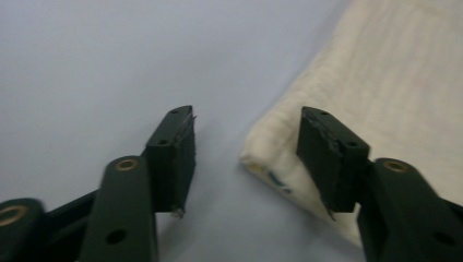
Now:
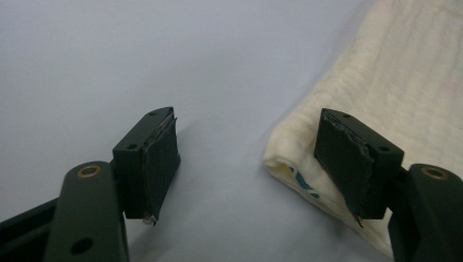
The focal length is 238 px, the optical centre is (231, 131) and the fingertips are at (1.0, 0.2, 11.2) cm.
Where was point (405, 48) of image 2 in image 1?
[382, 44]
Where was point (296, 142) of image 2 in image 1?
[273, 139]
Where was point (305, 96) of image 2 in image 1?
[283, 94]
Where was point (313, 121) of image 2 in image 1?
[291, 118]
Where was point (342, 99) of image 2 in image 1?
[317, 97]
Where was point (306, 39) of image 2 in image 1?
[287, 37]
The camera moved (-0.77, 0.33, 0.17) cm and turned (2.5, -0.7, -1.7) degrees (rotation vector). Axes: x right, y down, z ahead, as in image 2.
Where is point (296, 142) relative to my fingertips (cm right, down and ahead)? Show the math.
In image 1: (273, 139)
Lens distortion: small
Corrected for the turn = (273, 139) rotated by (-2.5, 0.7, 1.7) degrees = (276, 151)
Disparity in x = 276 - 296 = -20 px
Pixels from centre = 276 - 231 = 45 px
Depth = (focal length * move right - pixels from centre * move ahead) / disparity = (238 * (-0.77) - 45 * 0.17) / (-20) = (-183.26 - 7.65) / (-20) = -190.91 / (-20) = 9.5 cm
Right of the camera = (x - centre x) * depth / focal length = (296 - 231) * 9.5 / 238 = 2.6 cm
Down from the camera = (y - centre y) * depth / focal length = (142 - 131) * 9.5 / 238 = 0.4 cm
From the fingertips = (right, down, depth) - fingertips = (2.6, 0.4, 9.5) - (1.0, 0.2, 11.2) = (1.6, 0.2, -1.7) cm
Between the fingers? yes
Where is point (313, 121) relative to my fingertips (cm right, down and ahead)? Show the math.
In image 1: (291, 118)
Lens distortion: small
Corrected for the turn = (291, 118) rotated by (-2.5, 0.7, 1.7) degrees = (294, 130)
Disparity in x = 294 - 313 = -19 px
Pixels from centre = 294 - 231 = 63 px
Depth = (focal length * move right - pixels from centre * move ahead) / disparity = (238 * (-0.77) - 63 * 0.17) / (-19) = (-183.26 - 10.71) / (-19) = -193.97 / (-19) = 10.2 cm
Right of the camera = (x - centre x) * depth / focal length = (313 - 231) * 10.2 / 238 = 3.5 cm
Down from the camera = (y - centre y) * depth / focal length = (121 - 131) * 10.2 / 238 = -0.4 cm
From the fingertips = (right, down, depth) - fingertips = (3.5, -0.4, 10.2) - (1.0, 0.2, 11.2) = (2.5, -0.6, -1.0) cm
Between the fingers? maybe
